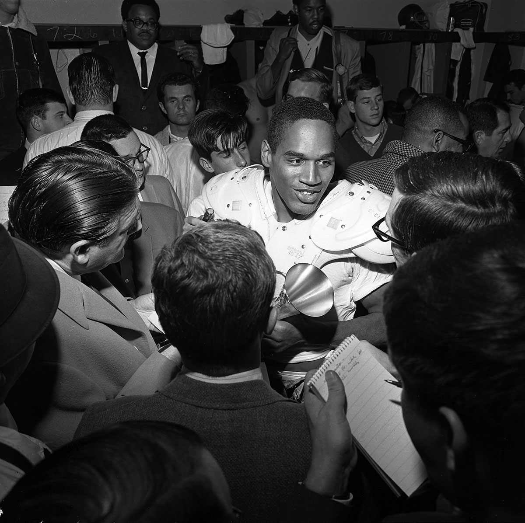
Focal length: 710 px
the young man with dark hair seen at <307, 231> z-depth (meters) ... 1.59
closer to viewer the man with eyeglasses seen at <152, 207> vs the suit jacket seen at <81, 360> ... suit jacket
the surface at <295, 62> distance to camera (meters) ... 3.02
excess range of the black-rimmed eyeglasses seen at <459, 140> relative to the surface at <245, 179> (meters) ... 0.44
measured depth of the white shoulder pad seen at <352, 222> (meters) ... 1.53
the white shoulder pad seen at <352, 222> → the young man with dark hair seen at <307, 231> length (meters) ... 0.12
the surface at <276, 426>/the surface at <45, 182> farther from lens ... surface at <45, 182>
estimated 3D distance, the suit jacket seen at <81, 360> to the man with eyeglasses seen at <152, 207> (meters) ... 0.61
